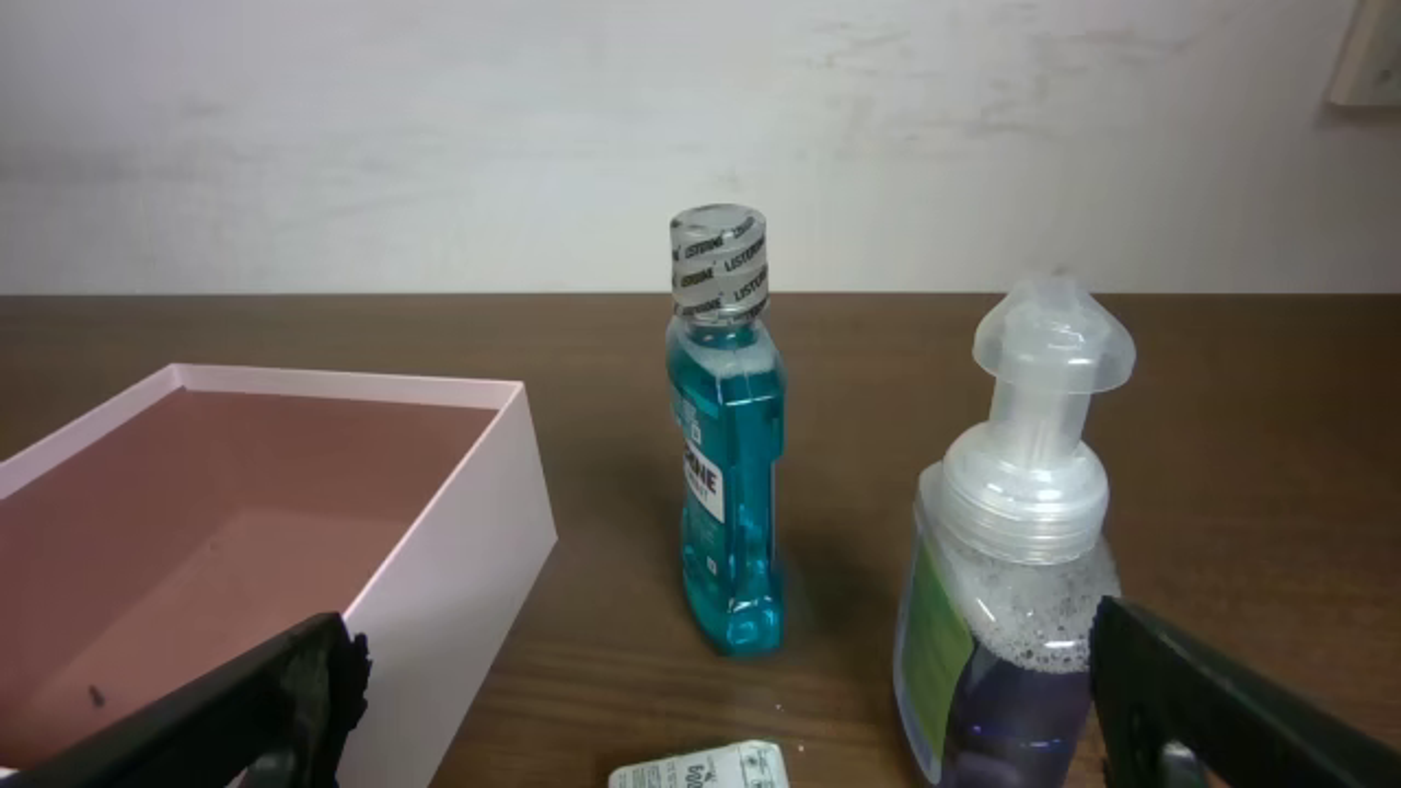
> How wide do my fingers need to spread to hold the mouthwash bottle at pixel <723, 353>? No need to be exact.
Approximately 4 cm.
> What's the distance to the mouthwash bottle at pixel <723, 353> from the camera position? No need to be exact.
Approximately 23 cm.
